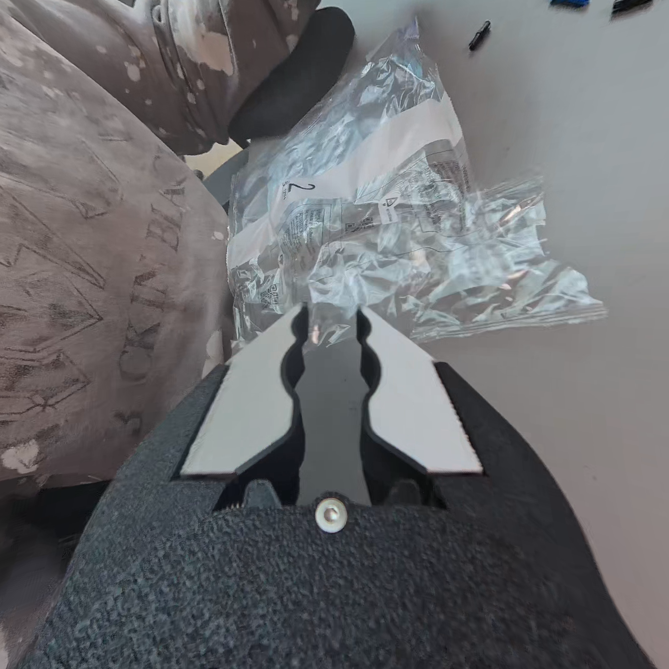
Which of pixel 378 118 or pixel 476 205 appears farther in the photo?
pixel 378 118

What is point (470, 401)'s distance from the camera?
0.081 m

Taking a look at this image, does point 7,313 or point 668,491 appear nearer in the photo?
point 668,491

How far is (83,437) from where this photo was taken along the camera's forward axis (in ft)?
0.683

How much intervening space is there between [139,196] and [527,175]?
296 mm

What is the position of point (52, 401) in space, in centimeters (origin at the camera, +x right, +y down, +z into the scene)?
(-19.1, 4.5, 19.0)

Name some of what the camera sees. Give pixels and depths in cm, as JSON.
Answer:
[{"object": "loose black pin", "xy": [478, 34], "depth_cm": 19.1}]

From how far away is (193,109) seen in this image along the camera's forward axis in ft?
1.075

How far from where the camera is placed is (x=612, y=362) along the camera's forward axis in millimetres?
122

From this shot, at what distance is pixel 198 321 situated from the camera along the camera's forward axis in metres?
0.260

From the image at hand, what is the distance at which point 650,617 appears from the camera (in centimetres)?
10.0

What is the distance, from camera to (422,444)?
0.069 metres

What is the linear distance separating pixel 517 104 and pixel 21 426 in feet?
1.216

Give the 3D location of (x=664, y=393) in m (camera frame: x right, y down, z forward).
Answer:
(0.131, 0.023, 0.111)

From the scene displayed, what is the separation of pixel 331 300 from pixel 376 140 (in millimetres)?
121

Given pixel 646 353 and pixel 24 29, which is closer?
pixel 646 353

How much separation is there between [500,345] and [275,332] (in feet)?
0.379

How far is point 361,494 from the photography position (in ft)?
0.550
